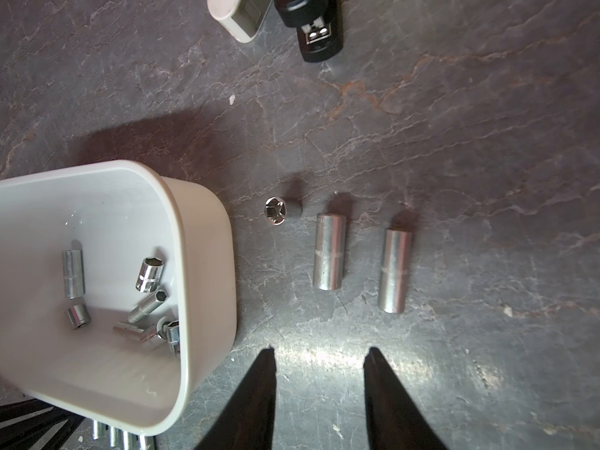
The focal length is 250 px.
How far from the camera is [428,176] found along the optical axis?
15.2 centimetres

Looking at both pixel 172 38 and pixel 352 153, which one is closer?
pixel 352 153

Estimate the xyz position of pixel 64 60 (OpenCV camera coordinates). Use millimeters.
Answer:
(-259, -170, 294)

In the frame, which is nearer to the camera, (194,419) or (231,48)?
(231,48)

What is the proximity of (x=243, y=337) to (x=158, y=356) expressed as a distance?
0.296 feet

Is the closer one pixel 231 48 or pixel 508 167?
pixel 508 167

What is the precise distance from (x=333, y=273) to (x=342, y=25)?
0.15m

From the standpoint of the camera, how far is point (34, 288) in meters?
0.28

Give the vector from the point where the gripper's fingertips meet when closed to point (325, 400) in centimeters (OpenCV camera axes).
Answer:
(1.3, 7.3, 9.5)

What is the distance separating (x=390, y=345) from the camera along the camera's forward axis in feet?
0.55

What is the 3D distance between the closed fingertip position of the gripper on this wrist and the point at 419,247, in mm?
100

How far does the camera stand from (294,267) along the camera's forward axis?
0.635ft

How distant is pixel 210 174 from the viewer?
220mm

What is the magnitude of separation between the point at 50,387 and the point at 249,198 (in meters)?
0.22

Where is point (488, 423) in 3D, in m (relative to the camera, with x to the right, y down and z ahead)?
(0.115, 0.112, 0.147)

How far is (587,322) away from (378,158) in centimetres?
14.0

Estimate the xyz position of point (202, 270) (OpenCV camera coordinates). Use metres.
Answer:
(-0.062, 0.027, 0.167)

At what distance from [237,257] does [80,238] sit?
210 mm

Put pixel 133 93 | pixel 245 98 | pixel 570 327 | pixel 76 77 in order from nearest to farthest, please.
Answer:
pixel 570 327
pixel 245 98
pixel 133 93
pixel 76 77

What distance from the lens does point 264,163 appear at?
0.20 metres

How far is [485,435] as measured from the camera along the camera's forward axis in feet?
0.49

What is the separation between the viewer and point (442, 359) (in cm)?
15.5

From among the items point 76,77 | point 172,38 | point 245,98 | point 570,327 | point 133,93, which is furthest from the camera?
point 76,77

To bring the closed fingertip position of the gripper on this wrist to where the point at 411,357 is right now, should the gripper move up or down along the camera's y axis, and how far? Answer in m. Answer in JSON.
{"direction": "down", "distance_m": 0.032}

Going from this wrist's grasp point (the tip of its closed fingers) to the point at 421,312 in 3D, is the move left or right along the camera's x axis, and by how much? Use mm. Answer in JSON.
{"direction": "right", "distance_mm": 72}

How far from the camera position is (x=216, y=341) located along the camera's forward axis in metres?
0.18

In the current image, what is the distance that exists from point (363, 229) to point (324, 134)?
68mm
